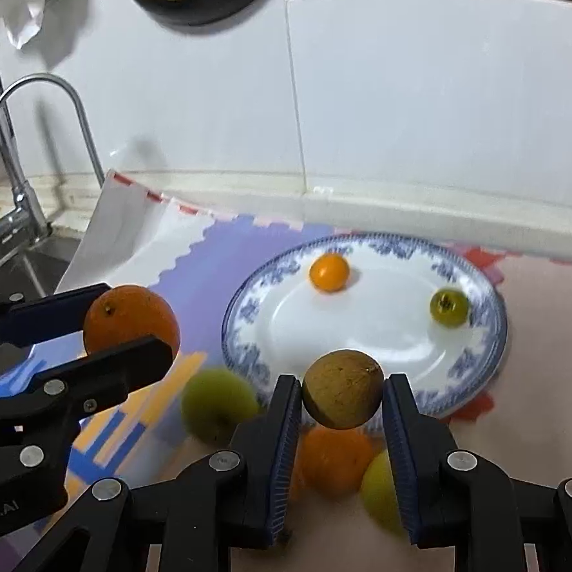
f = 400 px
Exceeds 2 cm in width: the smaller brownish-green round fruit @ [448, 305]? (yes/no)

yes

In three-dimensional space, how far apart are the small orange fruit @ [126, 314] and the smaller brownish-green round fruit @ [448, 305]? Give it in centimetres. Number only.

22.1

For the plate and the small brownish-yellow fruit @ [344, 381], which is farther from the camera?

plate

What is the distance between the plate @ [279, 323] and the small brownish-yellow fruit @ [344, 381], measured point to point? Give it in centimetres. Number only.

20.4

